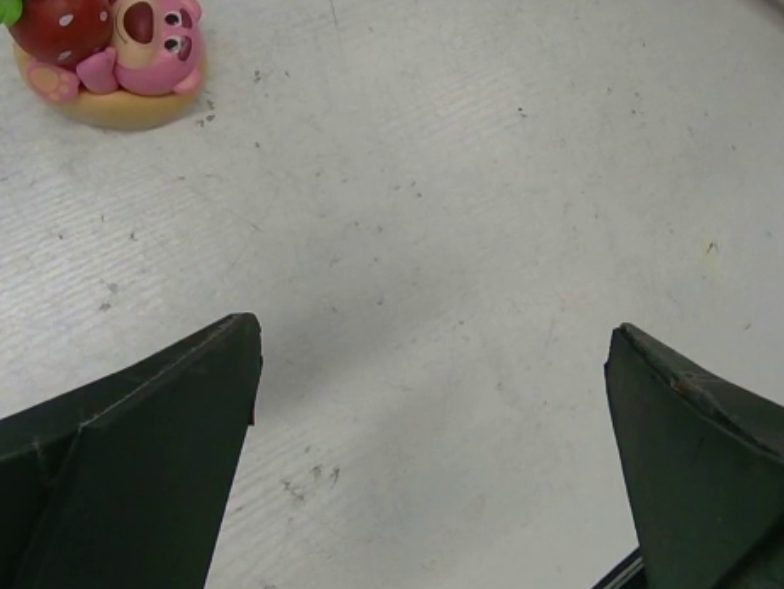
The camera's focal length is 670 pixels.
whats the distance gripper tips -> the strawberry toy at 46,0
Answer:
About 6.0 inches
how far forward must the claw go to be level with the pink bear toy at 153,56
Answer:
About 4.3 inches
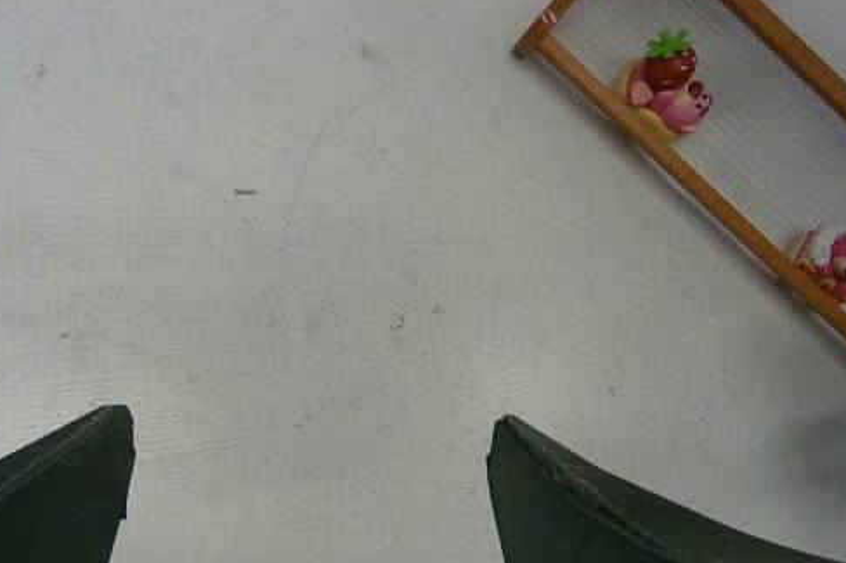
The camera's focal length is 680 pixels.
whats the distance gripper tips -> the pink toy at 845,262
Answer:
About 17.6 inches
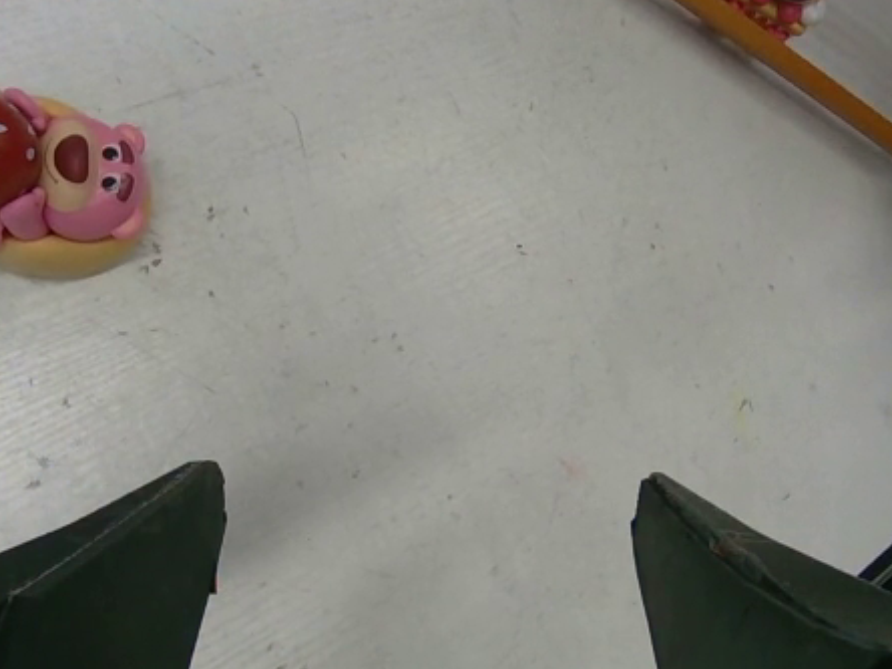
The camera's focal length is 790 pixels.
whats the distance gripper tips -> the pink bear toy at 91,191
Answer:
About 5.8 inches
